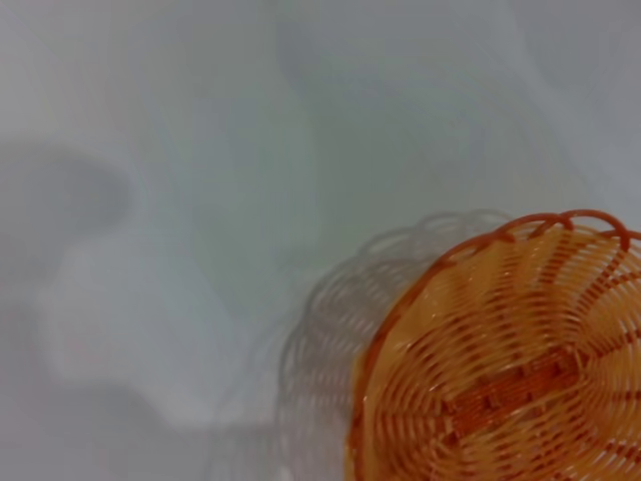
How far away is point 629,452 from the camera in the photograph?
10.86 inches

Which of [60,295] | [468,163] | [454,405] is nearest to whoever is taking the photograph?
[60,295]

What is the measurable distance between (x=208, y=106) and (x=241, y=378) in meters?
0.113

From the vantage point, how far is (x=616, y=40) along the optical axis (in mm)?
352

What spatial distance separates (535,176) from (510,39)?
7.4 cm

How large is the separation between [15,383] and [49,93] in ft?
0.351

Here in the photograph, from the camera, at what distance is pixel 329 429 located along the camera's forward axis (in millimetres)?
255

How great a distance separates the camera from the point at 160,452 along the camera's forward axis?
22.9 cm

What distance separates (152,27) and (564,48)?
0.722ft

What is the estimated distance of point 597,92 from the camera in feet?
1.118

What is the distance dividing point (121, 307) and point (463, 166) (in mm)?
172

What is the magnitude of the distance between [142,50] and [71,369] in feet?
0.417

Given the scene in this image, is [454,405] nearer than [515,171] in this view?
Yes

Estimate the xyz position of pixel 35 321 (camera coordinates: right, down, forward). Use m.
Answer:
(-0.099, 0.028, 0.220)

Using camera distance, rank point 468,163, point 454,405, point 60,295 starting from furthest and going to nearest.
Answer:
point 468,163, point 454,405, point 60,295

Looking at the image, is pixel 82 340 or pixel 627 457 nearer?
pixel 82 340

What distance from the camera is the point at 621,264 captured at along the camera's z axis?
0.951ft

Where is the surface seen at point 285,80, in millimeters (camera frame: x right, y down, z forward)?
(-12, -72, 270)

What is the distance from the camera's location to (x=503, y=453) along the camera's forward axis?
10.38 inches

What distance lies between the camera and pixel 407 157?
288 millimetres

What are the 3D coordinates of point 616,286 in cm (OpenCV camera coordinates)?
(14.1, 2.0, 28.6)

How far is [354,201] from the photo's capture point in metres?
0.274
